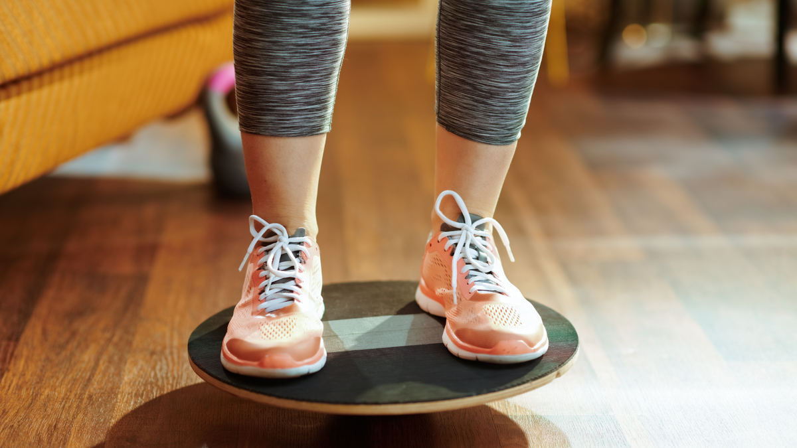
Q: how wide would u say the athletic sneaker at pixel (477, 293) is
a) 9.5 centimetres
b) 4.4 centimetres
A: a
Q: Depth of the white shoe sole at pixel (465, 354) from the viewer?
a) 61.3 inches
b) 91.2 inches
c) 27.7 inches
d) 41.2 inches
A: d
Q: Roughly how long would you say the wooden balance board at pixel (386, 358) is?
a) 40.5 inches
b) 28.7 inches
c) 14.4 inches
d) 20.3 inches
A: c
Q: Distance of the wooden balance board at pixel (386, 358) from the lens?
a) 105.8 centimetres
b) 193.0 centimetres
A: a
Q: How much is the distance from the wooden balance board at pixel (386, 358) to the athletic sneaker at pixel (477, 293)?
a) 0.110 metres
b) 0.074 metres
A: a
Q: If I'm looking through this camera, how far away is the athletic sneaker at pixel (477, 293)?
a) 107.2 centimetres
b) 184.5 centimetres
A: a
